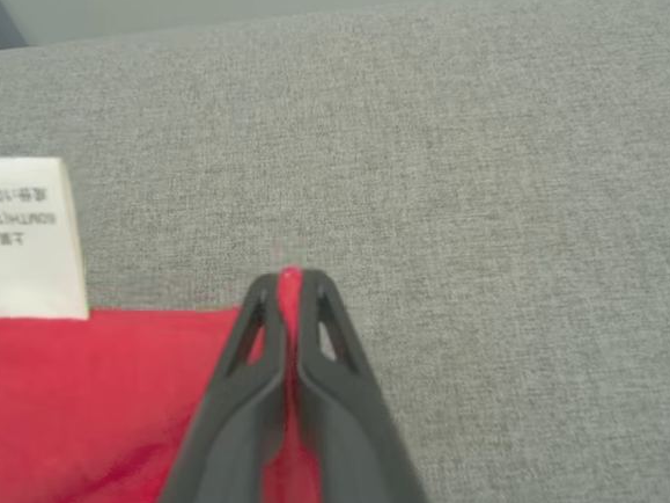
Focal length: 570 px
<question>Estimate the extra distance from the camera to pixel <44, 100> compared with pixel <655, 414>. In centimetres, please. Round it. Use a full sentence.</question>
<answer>Subtracting the depth of pixel <655, 414> from that of pixel <44, 100> gives 6 cm.</answer>
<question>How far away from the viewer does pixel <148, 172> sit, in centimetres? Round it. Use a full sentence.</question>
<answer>In camera coordinates, pixel <148, 172> has a depth of 20 cm.</answer>
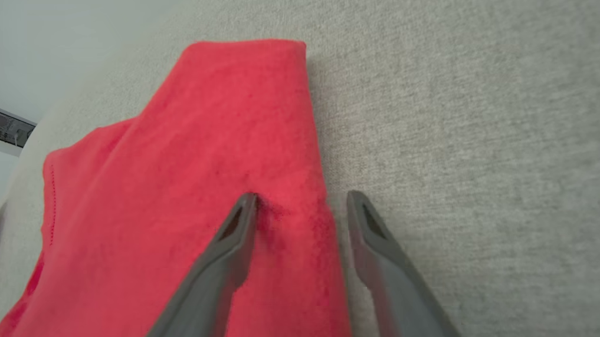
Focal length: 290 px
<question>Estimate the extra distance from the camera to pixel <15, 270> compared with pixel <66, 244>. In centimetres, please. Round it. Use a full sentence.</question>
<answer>Subtracting the depth of pixel <66, 244> from that of pixel <15, 270> gives 16 cm.</answer>
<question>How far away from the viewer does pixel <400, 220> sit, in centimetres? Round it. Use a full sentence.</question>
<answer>In camera coordinates, pixel <400, 220> has a depth of 10 cm.</answer>
